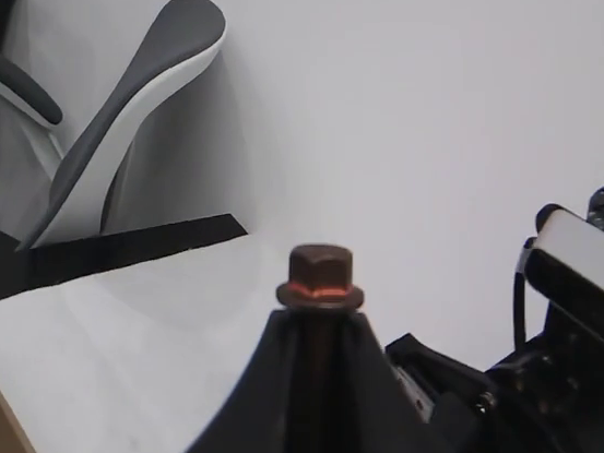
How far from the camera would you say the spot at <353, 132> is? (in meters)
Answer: Roughly 0.568 m
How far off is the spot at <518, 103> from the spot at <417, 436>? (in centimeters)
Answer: Roughly 47.1 cm
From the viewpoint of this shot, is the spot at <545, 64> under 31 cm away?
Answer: No
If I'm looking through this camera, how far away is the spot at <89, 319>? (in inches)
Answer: Roughly 20.2 in
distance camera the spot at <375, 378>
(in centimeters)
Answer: Roughly 9.3 cm
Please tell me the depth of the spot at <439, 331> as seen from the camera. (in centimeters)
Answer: Roughly 54.9 cm
